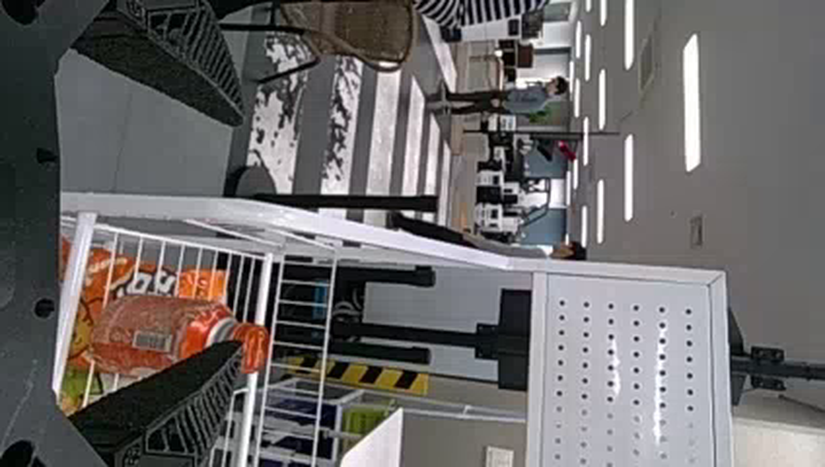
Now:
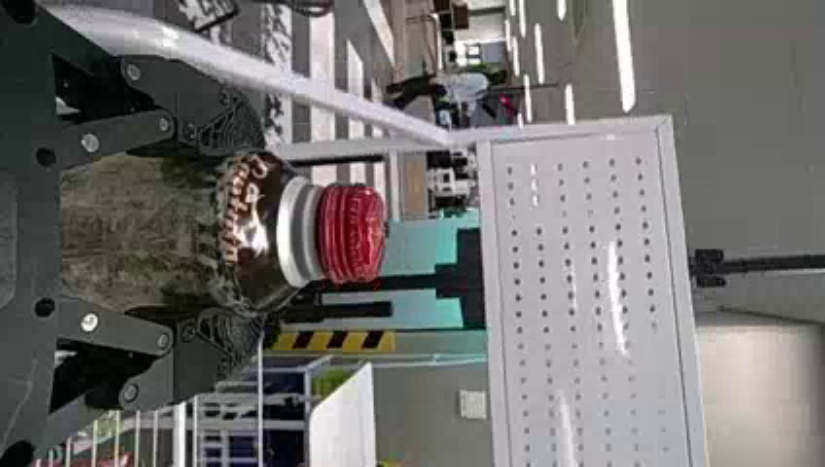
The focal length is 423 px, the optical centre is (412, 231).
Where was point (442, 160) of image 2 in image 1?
[492, 195]
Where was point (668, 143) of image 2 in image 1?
[719, 298]
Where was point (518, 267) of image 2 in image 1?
[562, 396]
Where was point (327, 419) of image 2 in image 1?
[356, 465]
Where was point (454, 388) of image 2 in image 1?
[482, 442]
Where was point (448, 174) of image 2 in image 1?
[496, 210]
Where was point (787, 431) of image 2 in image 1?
out of view
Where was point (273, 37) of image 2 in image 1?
[344, 76]
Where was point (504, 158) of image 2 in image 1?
[559, 291]
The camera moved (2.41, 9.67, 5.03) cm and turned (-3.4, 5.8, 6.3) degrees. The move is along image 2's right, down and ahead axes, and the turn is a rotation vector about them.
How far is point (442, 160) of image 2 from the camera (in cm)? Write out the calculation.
In image 1: (492, 195)
Lens distortion: small
Without the rotation = (492, 195) rotated by (3.4, -5.8, -6.3) degrees = (443, 164)
Disparity in y = 164 - 160 = 4 px, too small to triangulate
Depth ~ 905.0 cm
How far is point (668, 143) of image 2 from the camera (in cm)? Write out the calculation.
In image 1: (719, 298)
Lens distortion: small
Without the rotation = (719, 298) rotated by (3.4, -5.8, -6.3) degrees = (660, 240)
Disparity in y = 240 - 143 = 97 px
Pixels from centre = 240 - 231 = 9 px
Depth = (focal length * move down - pixels from centre * move ahead) / disparity = (423 * 9.67 - 9 * 5.03) / 97 = (4090.41 - 45.27) / 97 = 4045.14 / 97 = 41.7 cm
